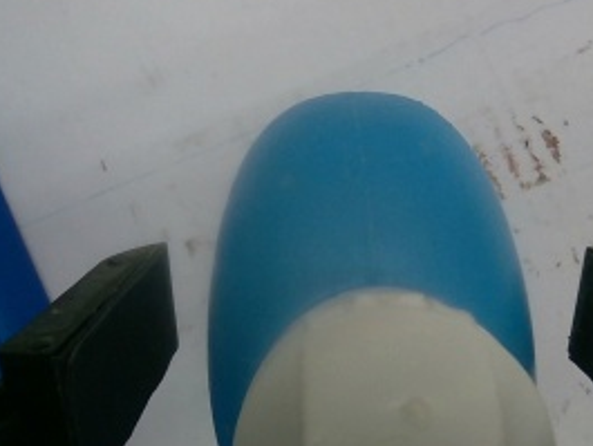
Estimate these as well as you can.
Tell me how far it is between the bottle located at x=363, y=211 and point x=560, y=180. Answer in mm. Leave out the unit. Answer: 201
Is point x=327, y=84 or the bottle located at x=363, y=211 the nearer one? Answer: bottle located at x=363, y=211
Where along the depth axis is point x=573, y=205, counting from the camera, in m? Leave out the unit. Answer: 0.227
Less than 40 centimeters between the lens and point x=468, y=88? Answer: Yes.
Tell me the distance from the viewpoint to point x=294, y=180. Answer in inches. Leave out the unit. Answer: 2.9
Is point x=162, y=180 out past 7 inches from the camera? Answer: Yes.
